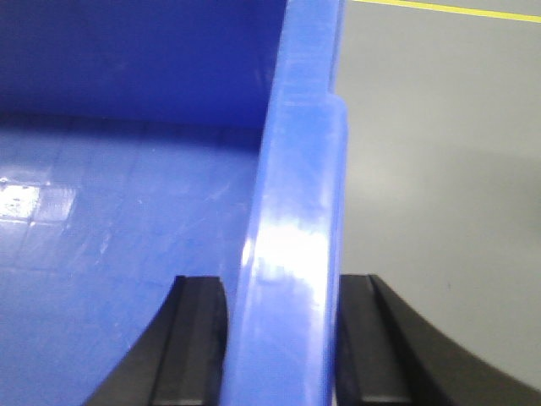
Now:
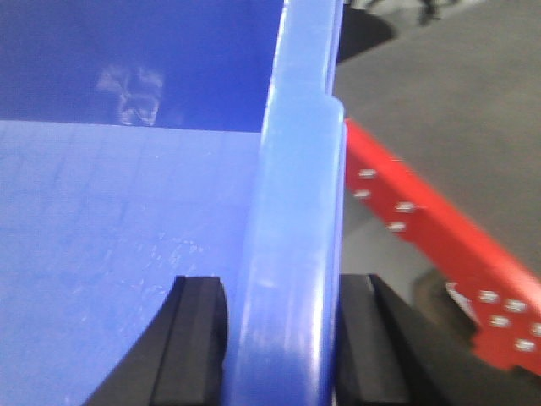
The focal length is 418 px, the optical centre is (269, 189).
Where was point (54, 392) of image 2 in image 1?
[51, 385]
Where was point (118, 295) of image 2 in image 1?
[115, 288]
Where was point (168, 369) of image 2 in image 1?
on the gripper
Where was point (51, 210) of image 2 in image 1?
[46, 201]
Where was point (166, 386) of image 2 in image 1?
on the gripper
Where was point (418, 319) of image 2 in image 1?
on the gripper
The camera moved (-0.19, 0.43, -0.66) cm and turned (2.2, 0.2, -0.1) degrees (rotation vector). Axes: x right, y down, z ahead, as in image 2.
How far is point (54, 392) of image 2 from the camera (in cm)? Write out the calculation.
Same point in image 1: (51, 385)
Lens distortion: small
With the camera's turn undone = (51, 385) rotated by (-2.2, -0.2, 0.1) degrees = (45, 405)
Disparity in y = 405 - 392 = 13 px
Pixels from centre = 405 - 189 = 216 px
Depth = (focal length * move down - pixels from centre * move ahead) / disparity = (418 * 0.43 - 216 * (-0.66)) / 13 = (179.74 - (-142.56)) / 13 = 322.3 / 13 = 24.8 cm
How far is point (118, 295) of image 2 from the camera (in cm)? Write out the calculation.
Same point in image 1: (115, 288)
Lens distortion: small
With the camera's turn undone = (115, 288) rotated by (-2.2, -0.2, 0.1) degrees = (112, 305)
Disparity in y = 305 - 295 = 10 px
Pixels from centre = 305 - 189 = 116 px
Depth = (focal length * move down - pixels from centre * move ahead) / disparity = (418 * 0.43 - 116 * (-0.66)) / 10 = (179.74 - (-76.56)) / 10 = 256.3 / 10 = 25.6 cm
